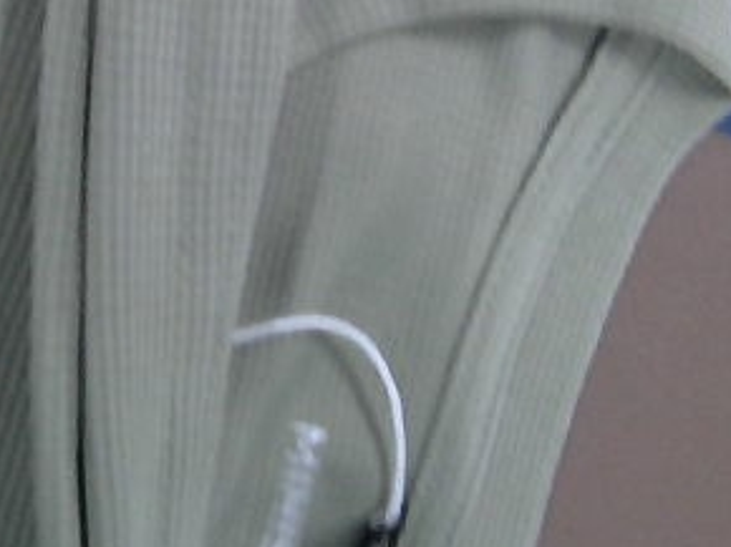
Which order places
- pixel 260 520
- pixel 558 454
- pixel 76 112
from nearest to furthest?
pixel 76 112 → pixel 260 520 → pixel 558 454

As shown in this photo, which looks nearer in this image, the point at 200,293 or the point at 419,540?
the point at 200,293

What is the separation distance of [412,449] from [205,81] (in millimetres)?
66

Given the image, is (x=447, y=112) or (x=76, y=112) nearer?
(x=76, y=112)

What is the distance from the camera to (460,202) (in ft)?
0.602

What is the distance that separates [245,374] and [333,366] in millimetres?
14

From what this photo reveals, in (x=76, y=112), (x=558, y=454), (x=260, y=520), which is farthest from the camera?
(x=558, y=454)

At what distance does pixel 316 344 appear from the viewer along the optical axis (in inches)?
6.97

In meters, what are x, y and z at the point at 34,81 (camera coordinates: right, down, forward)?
(-0.045, -0.026, 0.152)

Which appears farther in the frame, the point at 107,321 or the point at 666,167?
the point at 666,167

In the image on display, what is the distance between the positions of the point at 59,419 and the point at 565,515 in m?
0.086

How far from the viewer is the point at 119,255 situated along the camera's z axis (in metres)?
0.159

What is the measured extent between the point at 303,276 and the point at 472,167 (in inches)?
1.29

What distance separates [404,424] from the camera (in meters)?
0.184

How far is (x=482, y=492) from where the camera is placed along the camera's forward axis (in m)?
0.192

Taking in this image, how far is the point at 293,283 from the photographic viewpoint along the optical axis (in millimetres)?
173

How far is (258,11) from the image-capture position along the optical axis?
0.543 feet

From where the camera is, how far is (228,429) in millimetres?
174

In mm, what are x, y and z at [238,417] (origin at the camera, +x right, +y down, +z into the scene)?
(-19, 21, 174)

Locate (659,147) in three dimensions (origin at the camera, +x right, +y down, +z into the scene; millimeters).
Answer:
(48, -21, 199)

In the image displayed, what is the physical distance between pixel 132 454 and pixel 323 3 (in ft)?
0.233

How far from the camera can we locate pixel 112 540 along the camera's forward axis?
166 mm

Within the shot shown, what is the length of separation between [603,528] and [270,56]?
96mm
